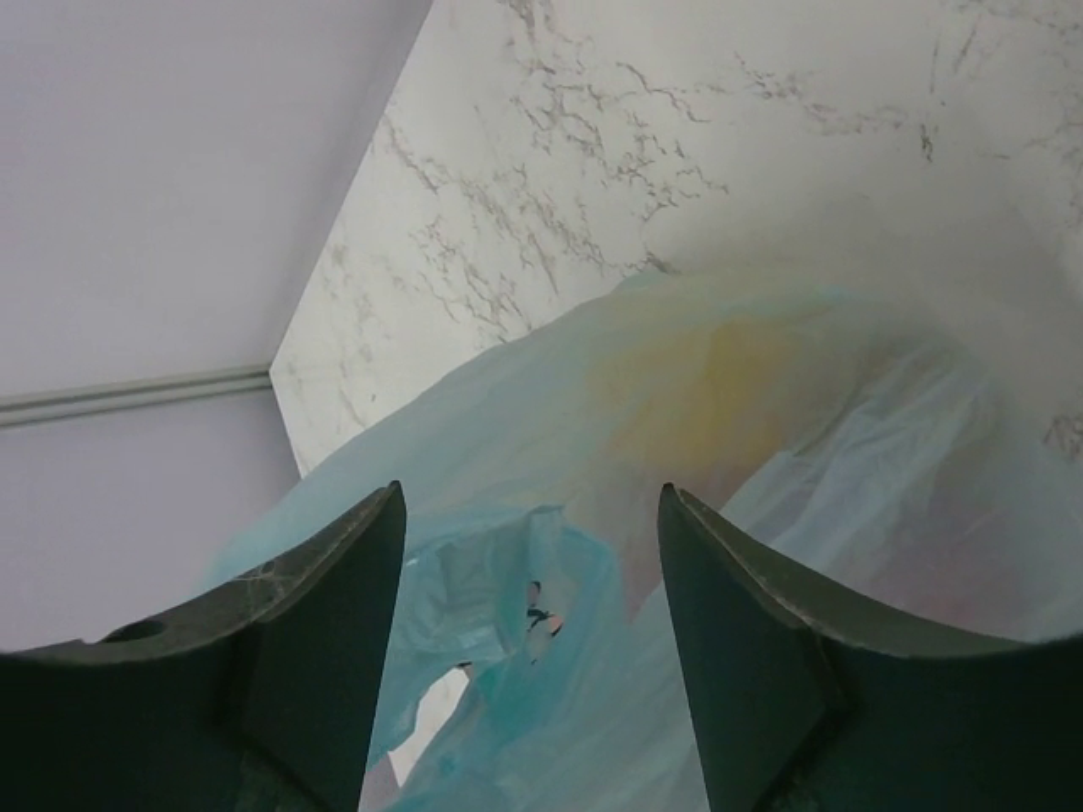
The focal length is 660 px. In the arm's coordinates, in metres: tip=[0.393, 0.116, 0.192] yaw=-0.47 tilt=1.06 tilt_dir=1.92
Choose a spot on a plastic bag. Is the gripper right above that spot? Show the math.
Plastic bag: at (809, 405)
Going straight down, the gripper lands at: (862, 406)
Error right in the picture ≈ -0.023 m
Error up in the picture ≈ -0.004 m
Picture right, in the arm's axes = (cos(yaw), sin(yaw)) = (cos(-0.47), sin(-0.47)) = (0.892, -0.453)
Picture up, in the arm's axes = (-sin(yaw), cos(yaw)) = (0.453, 0.892)
Move = error right × picture right + error up × picture up = -0.023 × (0.892, -0.453) + (-0.004) × (0.453, 0.892) = (-0.022, 0.007) m
New position = tip + move = (0.393, 0.116) + (-0.022, 0.007) = (0.371, 0.123) m
Length of the move = √((-0.022)² + 0.007²) = 0.023 m
Lined up (within 0.02 m)? 0.023 ≥ 0.02, so no
